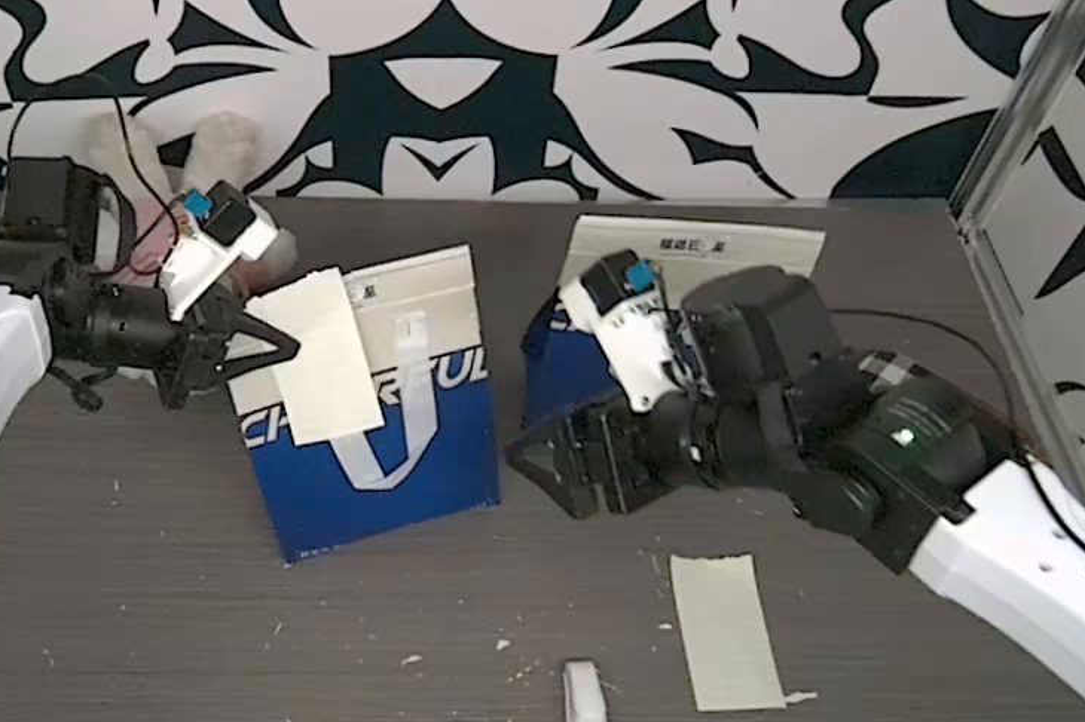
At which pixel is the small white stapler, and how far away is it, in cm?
(587, 719), 84.7 cm
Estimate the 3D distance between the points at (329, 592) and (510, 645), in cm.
15.7
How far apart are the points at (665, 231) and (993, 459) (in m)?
0.38
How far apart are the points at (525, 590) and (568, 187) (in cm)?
50.0
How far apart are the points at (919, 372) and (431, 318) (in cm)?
51.4
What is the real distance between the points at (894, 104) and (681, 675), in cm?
65.8
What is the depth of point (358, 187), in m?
1.26
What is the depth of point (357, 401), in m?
0.84
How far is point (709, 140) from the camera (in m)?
1.23
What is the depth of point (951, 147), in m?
1.22
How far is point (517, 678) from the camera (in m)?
0.90
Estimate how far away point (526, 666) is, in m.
0.91
